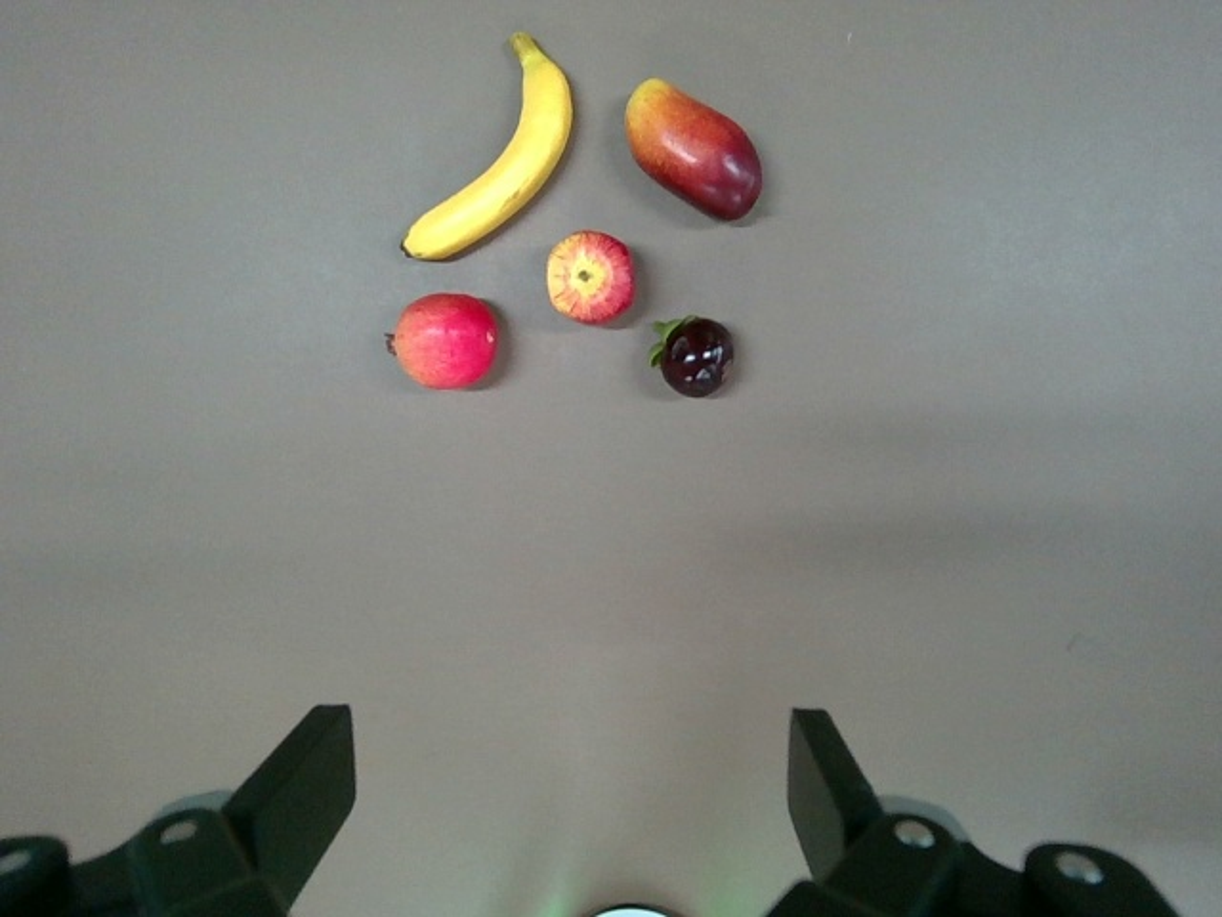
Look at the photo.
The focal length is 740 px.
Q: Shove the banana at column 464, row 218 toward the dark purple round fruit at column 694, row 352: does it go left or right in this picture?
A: right
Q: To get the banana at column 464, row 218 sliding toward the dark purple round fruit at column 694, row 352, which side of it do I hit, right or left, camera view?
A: left
